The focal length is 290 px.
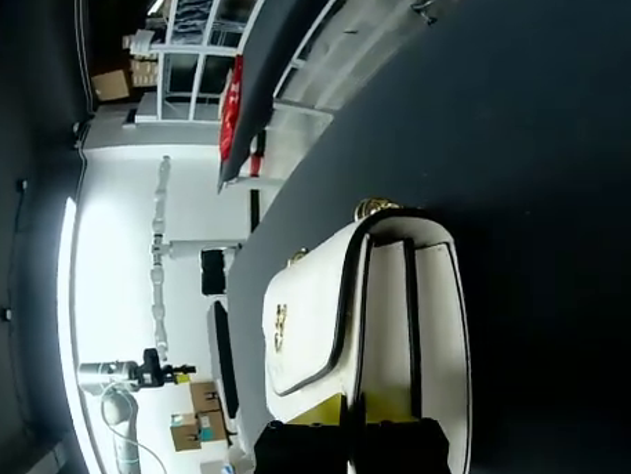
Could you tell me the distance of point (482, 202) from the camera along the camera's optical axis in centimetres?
13.3

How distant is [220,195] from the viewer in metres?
3.576

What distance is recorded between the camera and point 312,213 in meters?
0.327

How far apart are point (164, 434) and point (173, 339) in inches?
43.11

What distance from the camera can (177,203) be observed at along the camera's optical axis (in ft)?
10.852

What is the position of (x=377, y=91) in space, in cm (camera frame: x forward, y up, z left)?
(22.4, 12.6, -4.8)

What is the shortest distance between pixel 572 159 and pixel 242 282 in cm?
71.8

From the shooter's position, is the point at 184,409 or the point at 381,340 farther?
the point at 184,409

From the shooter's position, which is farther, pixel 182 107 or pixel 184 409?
pixel 182 107

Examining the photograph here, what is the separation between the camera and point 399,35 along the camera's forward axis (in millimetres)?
1369

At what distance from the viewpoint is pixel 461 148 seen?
146mm

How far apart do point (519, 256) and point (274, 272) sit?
384 mm

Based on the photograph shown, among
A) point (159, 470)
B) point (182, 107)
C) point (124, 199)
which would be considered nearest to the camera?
point (159, 470)

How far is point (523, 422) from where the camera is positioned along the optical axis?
9.1cm

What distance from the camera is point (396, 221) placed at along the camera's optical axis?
0.121 meters

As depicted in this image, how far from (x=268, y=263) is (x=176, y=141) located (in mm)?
3658

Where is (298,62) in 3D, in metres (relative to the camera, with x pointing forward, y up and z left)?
(2.762, 1.893, 0.230)

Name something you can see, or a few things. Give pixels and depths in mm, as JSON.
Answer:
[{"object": "bag", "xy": [362, 321], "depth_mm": 106}]
